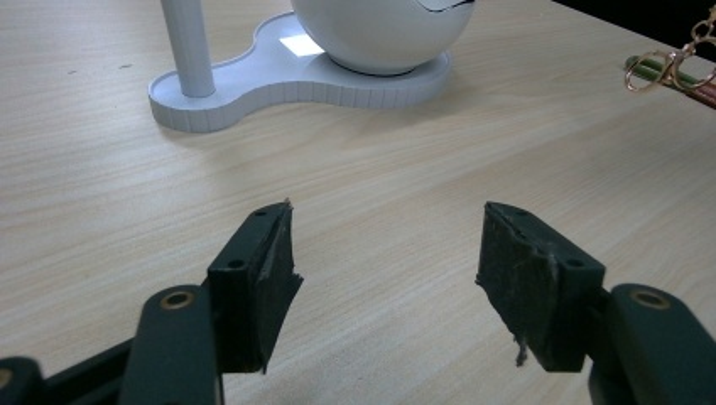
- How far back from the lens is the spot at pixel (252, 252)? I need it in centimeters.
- about 7.3 centimeters
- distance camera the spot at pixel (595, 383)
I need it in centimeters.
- about 6.7 centimeters
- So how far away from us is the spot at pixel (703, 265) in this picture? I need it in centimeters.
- about 19.5 centimeters
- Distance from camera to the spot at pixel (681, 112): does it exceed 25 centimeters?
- yes
